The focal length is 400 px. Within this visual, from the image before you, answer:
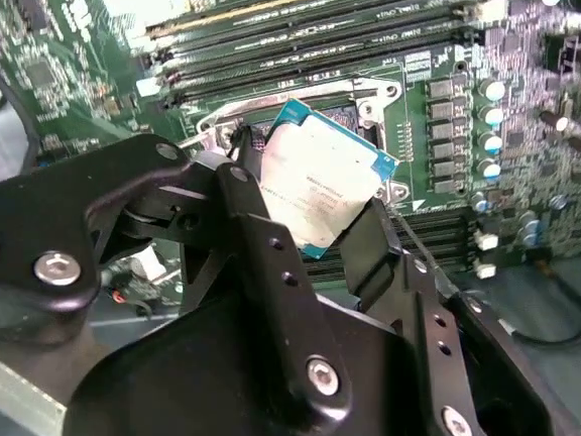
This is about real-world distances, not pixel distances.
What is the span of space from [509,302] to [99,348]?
0.223 meters

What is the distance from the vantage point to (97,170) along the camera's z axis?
0.087m

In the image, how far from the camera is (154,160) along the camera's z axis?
101mm

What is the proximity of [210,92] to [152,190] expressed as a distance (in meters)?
0.110

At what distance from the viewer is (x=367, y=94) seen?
0.631ft

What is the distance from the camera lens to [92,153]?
91mm

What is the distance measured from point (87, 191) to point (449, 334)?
87 millimetres

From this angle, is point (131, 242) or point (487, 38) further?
point (487, 38)

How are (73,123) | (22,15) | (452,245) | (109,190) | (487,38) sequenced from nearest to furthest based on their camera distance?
(109,190)
(487,38)
(22,15)
(73,123)
(452,245)

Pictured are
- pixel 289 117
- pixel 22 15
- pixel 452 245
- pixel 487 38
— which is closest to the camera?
pixel 289 117

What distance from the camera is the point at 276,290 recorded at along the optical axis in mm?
76

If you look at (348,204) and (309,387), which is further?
(348,204)

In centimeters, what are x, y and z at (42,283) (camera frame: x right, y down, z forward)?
(-3.8, 1.0, 5.9)

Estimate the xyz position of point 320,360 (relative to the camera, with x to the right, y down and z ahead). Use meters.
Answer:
(0.005, 0.024, 0.067)

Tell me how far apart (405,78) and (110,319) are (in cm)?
24.9

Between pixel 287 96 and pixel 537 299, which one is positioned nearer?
pixel 287 96

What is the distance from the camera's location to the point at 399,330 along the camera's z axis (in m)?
0.101

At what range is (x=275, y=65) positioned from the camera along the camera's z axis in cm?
18.6

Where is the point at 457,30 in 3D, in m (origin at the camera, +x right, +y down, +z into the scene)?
(0.073, -0.082, 0.174)

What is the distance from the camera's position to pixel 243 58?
0.184m

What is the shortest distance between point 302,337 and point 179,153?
65 mm

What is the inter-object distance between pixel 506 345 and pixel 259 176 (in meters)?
0.084

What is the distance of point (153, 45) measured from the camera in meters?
0.181
